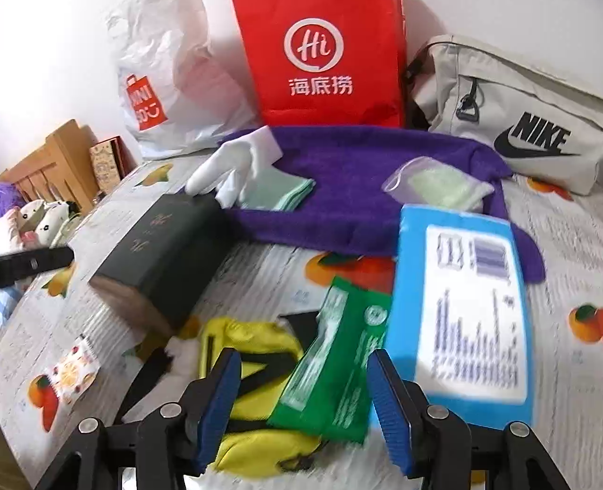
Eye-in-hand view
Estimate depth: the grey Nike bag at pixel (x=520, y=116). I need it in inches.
roughly 10.8in
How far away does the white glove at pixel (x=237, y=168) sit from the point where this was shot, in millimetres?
roughly 291mm
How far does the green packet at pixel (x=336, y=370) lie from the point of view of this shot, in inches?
roughly 6.4in
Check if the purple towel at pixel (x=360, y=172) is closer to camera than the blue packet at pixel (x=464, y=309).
nope
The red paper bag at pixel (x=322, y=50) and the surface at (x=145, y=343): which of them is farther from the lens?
the red paper bag at pixel (x=322, y=50)
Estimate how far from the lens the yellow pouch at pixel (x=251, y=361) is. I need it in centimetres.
roughly 17.5cm
